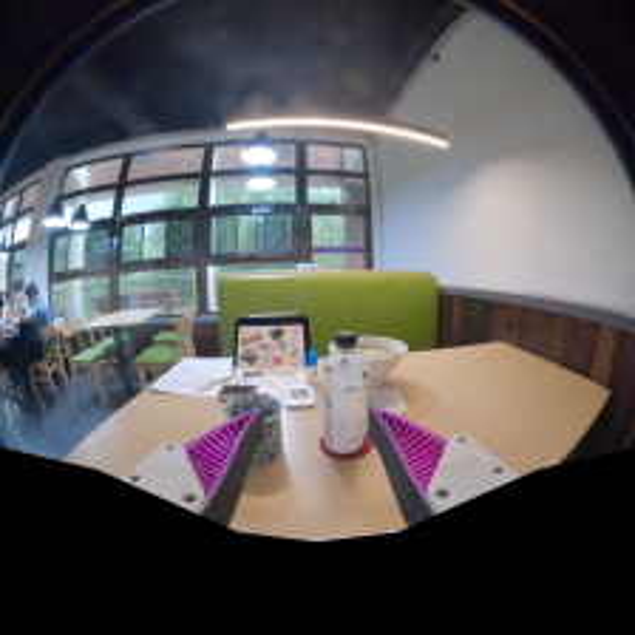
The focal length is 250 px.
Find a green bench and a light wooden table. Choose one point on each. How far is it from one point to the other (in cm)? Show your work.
Green bench: pixel (335, 304), depth ≈ 139.8 cm
Light wooden table: pixel (483, 398), depth ≈ 47.5 cm
Gap in the image plane ≈ 39.9 cm
Depth gap = 139.8 - 47.5 = 92.3 cm
Total distance = √(gap in the image plane² + depth gap²) = √(39.9² + 92.3²) = 100.6 cm
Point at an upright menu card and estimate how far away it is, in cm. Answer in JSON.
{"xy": [270, 347], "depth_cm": 80.2}
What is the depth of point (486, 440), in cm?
32.4
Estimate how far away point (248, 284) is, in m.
1.281
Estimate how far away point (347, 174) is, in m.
3.193
